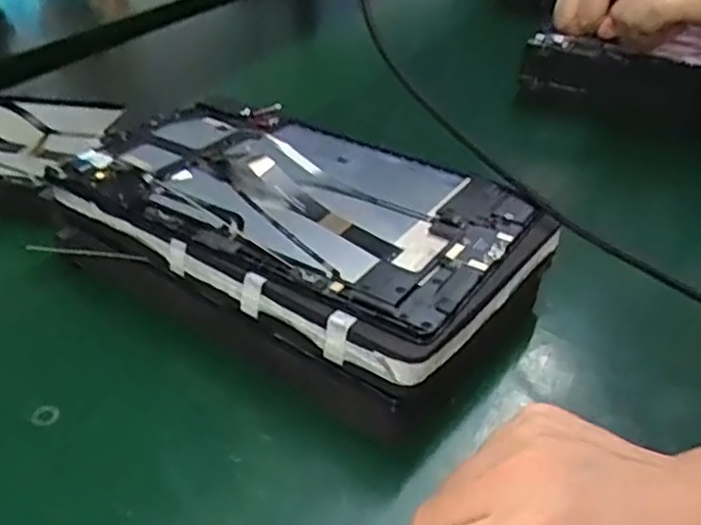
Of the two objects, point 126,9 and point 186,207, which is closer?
point 186,207

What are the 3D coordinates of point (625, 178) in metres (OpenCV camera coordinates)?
(0.241, -0.074, 0.636)

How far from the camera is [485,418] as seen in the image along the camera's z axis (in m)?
0.332

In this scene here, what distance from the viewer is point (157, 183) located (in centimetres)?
38.1

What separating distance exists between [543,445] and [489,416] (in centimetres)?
12.9

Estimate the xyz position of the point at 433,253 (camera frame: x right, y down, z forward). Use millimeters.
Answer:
(40, -4, 343)

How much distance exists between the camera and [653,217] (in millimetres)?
634

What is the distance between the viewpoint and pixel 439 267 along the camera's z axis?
13.07 inches

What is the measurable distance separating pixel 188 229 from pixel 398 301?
11.2 cm

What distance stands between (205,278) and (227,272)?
17mm

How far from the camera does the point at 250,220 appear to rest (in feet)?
1.181

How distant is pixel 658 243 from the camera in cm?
63.0

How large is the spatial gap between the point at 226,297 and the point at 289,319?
0.130 ft

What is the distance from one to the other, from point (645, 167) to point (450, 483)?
0.485 m

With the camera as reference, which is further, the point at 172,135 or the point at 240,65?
the point at 240,65

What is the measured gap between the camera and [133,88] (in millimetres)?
1842

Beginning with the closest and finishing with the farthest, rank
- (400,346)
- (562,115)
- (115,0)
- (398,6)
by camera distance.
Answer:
(400,346)
(562,115)
(115,0)
(398,6)

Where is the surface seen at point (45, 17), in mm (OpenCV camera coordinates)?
(-636, -512, 1467)

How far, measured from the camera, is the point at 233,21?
1.748 meters

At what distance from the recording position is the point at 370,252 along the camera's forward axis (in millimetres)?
343

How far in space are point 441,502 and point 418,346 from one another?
9.0 cm

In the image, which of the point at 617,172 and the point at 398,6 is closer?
the point at 617,172

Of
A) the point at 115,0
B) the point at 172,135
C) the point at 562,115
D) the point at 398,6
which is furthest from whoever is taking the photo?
the point at 398,6
